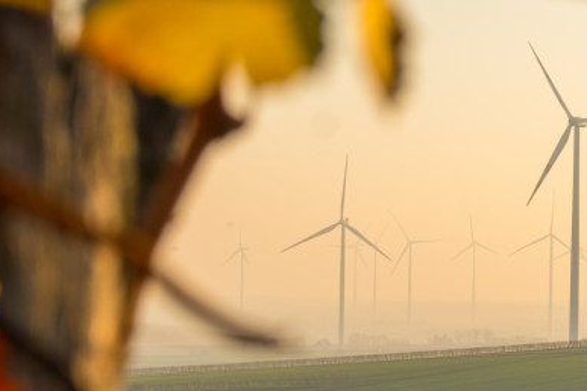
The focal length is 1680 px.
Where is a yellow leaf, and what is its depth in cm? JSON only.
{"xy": [196, 35], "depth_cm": 41.3}
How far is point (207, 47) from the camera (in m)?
0.413
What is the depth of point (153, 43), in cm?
41.1
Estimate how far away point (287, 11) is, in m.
0.416
